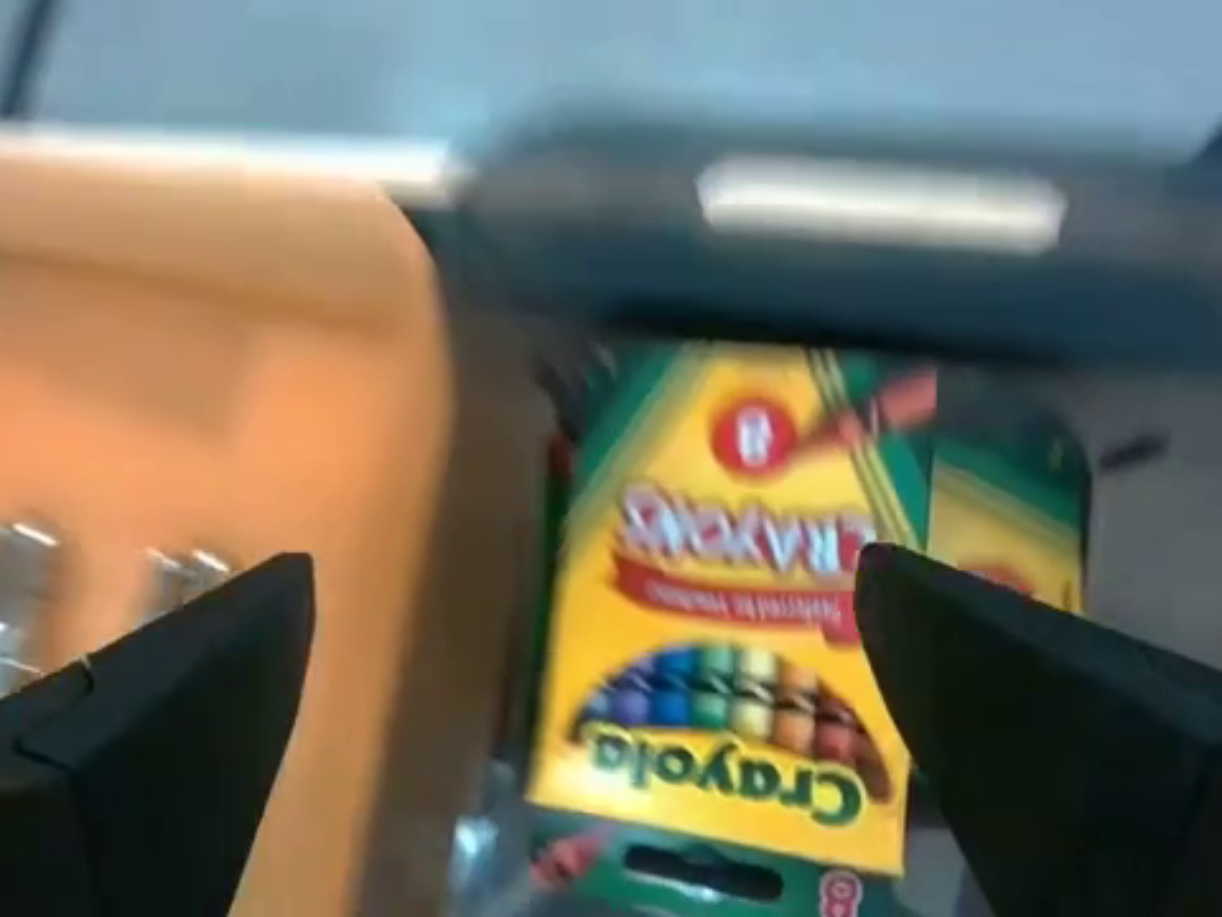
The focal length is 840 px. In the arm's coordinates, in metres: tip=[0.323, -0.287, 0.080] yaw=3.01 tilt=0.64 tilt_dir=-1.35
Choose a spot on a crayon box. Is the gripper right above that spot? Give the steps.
Crayon box: pixel (749, 625)
Where the gripper would land: (659, 617)
Error right in the picture: about 0.017 m
Error up in the picture: about -0.002 m
Picture right, in the arm's axes = (cos(yaw), sin(yaw)) = (cos(3.01), sin(3.01)) = (-0.991, 0.131)
Picture up, in the arm's axes = (-sin(yaw), cos(yaw)) = (-0.131, -0.991)
Move = error right * picture right + error up * picture up = 0.017 * (-0.991, 0.131) + (-0.002) * (-0.131, -0.991) = (-0.017, 0.004) m
New position = tip + move = (0.323, -0.287) + (-0.017, 0.004) = (0.306, -0.283) m
Length of the move = sqrt((-0.017)^2 + 0.004^2) = 0.017 m
Lined up (within 0.02 m)? 0.017 < 0.02, so yes
